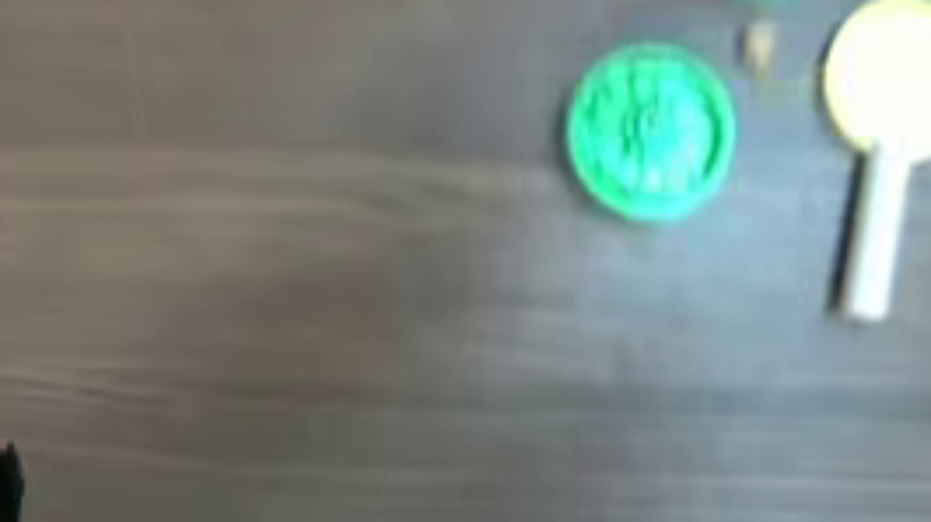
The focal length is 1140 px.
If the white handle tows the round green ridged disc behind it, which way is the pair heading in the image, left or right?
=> right
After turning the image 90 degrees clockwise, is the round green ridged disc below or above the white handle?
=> above
